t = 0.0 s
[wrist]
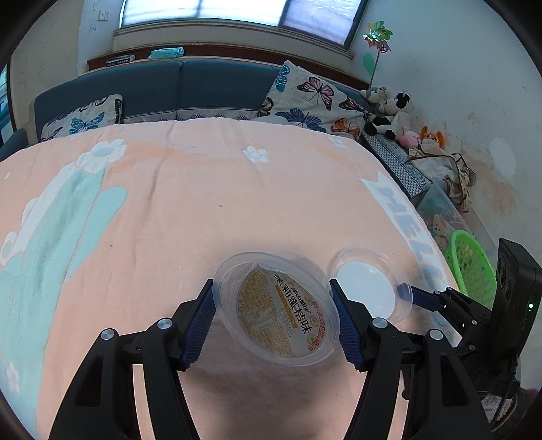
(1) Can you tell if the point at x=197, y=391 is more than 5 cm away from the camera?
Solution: Yes
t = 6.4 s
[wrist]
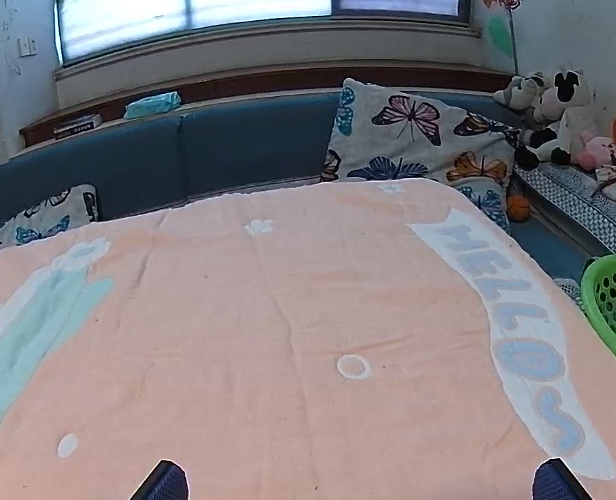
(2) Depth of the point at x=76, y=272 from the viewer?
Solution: 49.0 cm
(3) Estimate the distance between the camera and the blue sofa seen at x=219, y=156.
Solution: 132.4 cm
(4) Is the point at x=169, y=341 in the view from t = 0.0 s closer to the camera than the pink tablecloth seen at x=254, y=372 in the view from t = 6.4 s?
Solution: Yes
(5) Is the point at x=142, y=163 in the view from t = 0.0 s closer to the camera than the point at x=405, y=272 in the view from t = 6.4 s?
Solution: Yes
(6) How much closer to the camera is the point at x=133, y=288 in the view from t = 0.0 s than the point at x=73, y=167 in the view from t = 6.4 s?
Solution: 113.4 cm
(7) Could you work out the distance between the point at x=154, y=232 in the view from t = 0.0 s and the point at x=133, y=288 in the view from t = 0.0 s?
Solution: 5.9 cm
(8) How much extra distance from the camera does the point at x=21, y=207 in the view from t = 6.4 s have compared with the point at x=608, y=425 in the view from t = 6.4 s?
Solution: 103.5 cm
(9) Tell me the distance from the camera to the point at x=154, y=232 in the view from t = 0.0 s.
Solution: 17.8 cm
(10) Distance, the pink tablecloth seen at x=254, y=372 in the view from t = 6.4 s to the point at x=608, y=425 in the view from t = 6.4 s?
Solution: 27.1 cm
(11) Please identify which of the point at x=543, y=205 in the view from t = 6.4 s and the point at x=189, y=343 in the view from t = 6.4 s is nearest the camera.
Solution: The point at x=189, y=343 in the view from t = 6.4 s
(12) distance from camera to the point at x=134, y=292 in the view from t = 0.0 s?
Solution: 14.0 cm
